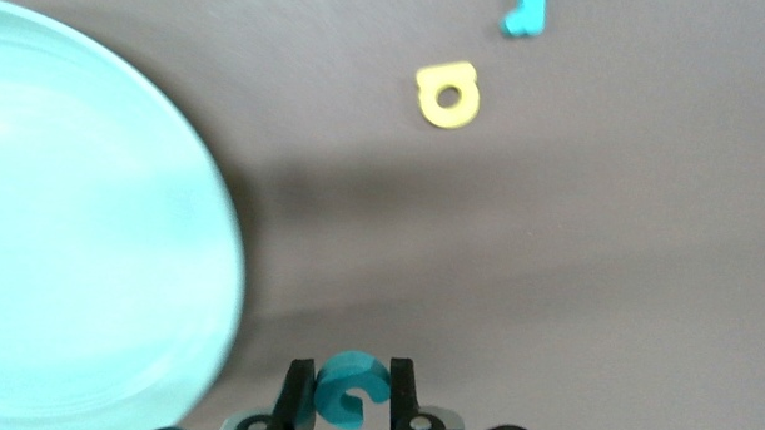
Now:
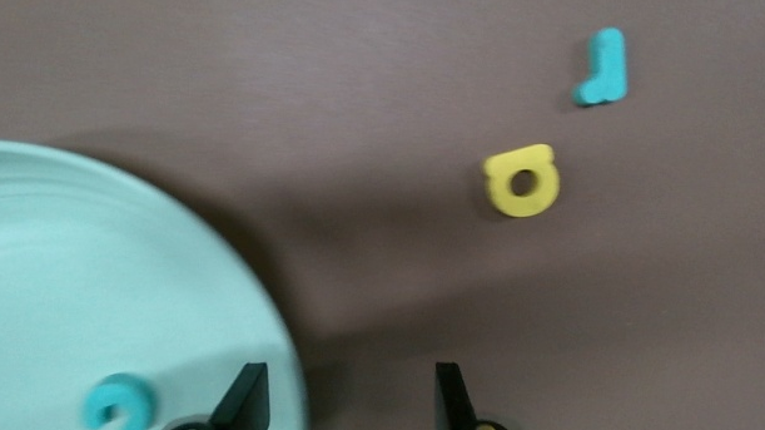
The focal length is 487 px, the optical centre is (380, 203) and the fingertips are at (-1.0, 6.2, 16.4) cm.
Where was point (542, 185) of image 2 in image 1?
[464, 102]
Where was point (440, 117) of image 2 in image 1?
[382, 30]
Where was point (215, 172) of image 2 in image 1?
[185, 61]
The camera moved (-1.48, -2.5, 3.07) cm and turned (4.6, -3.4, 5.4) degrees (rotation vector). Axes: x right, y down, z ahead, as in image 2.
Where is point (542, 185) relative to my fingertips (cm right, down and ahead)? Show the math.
Same point in image 1: (464, 102)
Lens distortion: small
With the camera's turn undone = (464, 102) rotated by (-4.6, 3.4, -5.4) degrees = (485, 132)
Shift in x = 485 - 542 = -57 px
Pixels from centre = 485 - 380 = 105 px
Depth = (focal length · move right - pixels from centre · move ahead) / shift = (487 · (-1.48) - 105 · 3.07) / (-57) = (-720.76 - 322.35) / (-57) = -1043.11 / (-57) = 18.3 cm
Right of the camera = (x - centre x) · depth / focal length = (542 - 380) · 18.3 / 487 = 6.1 cm
Down from the camera = (y - centre y) · depth / focal length = (185 - 203) · 18.3 / 487 = -0.7 cm
From the fingertips = (right, down, depth) - fingertips = (6.1, -0.7, 18.3) - (-1.0, 6.2, 16.4) = (7.1, -6.9, 1.9) cm
Between the fingers? no
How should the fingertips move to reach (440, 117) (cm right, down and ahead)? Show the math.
Same point in image 1: (382, 30)
Lens distortion: small
With the camera's turn undone = (382, 30) rotated by (-4.6, 3.4, -5.4) degrees = (396, 72)
Shift in y = 72 - 117 = -45 px
Pixels from centre = 72 - 203 = -131 px
Depth = (focal length · move down - pixels from centre · move ahead) / shift = (487 · (-2.5) - (-131) · 3.07) / (-45) = (-1217.5 - (-402.17)) / (-45) = -815.33 / (-45) = 18.1 cm
Right of the camera = (x - centre x) · depth / focal length = (440 - 380) · 18.1 / 487 = 2.2 cm
Down from the camera = (y - centre y) · depth / focal length = (117 - 203) · 18.1 / 487 = -3.2 cm
From the fingertips = (right, down, depth) - fingertips = (2.2, -3.2, 18.1) - (-1.0, 6.2, 16.4) = (3.2, -9.4, 1.7) cm
Between the fingers? no
